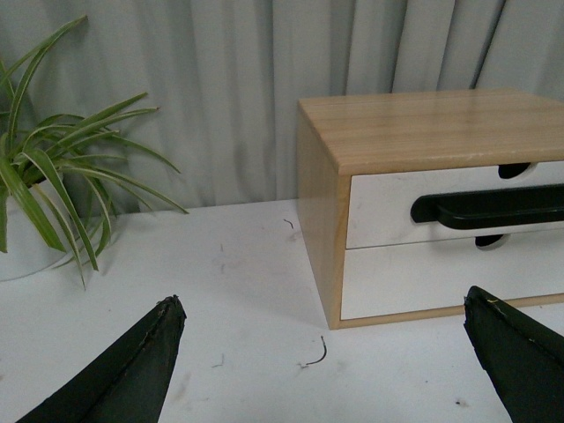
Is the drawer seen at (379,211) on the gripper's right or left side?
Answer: Right!
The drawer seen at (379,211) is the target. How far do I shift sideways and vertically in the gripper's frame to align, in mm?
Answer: It's 83 millimeters right and 92 millimeters down in the gripper's frame.
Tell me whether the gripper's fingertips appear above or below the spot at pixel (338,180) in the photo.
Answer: The gripper's fingertips appear below the spot at pixel (338,180) in the photo.
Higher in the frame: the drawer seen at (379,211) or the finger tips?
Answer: In the frame, the drawer seen at (379,211) appears higher than the finger tips.
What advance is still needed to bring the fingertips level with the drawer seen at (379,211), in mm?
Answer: Close to 211 millimeters.
